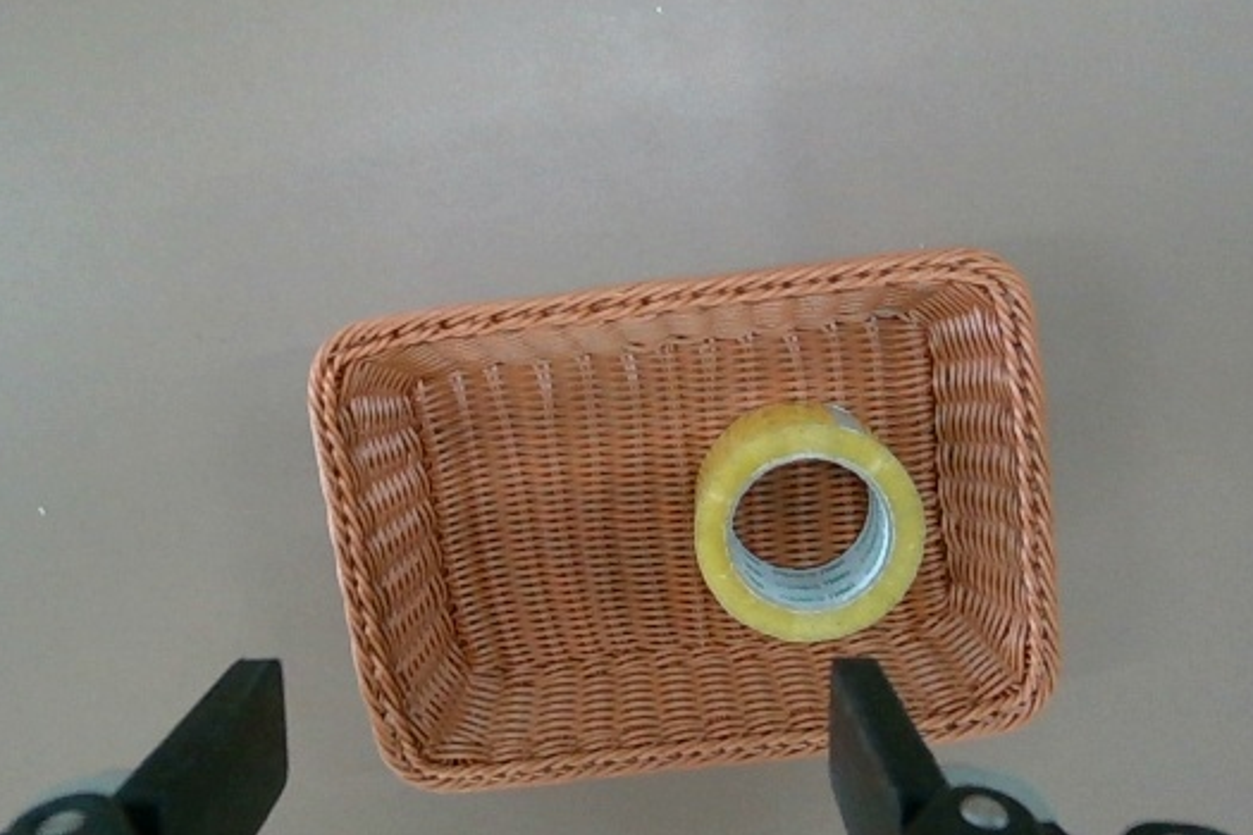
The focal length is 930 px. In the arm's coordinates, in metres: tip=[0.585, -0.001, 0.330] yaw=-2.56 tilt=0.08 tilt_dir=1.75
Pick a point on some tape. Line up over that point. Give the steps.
Tape: pixel (810, 518)
Where the gripper would land: (619, 348)
Offset right in the image: about 0.102 m
Offset up in the image: about -0.097 m
Image right, in the arm's axes = (cos(yaw), sin(yaw)) = (cos(-2.56), sin(-2.56)) = (-0.836, -0.549)
Image up, in the arm's axes = (-sin(yaw), cos(yaw)) = (0.549, -0.836)
Move = offset right * image right + offset up * image up = 0.102 * (-0.836, -0.549) + (-0.097) * (0.549, -0.836) = (-0.139, 0.025) m
Goal = tip + move = (0.585, -0.001) + (-0.139, 0.025) = (0.446, 0.024) m
Distance to move = sqrt((-0.139)^2 + 0.025^2) = 0.141 m
Lined up to begin with (within 0.02 m)? 0.141 >= 0.02, so no
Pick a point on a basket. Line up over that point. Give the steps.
Basket: pixel (659, 308)
Where the gripper would land: (619, 348)
Offset right in the image: about 0.021 m
Offset up in the image: about 0.027 m
Image right, in the arm's axes = (cos(yaw), sin(yaw)) = (cos(-2.56), sin(-2.56)) = (-0.836, -0.549)
Image up, in the arm's axes = (-sin(yaw), cos(yaw)) = (0.549, -0.836)
Move = offset right * image right + offset up * image up = 0.021 * (-0.836, -0.549) + 0.027 * (0.549, -0.836) = (-0.003, -0.034) m
Goal = tip + move = (0.585, -0.001) + (-0.003, -0.034) = (0.582, -0.035) m
Distance to move = sqrt((-0.003)^2 + (-0.034)^2) = 0.034 m
Lined up to begin with (within 0.02 m)? 0.034 >= 0.02, so no
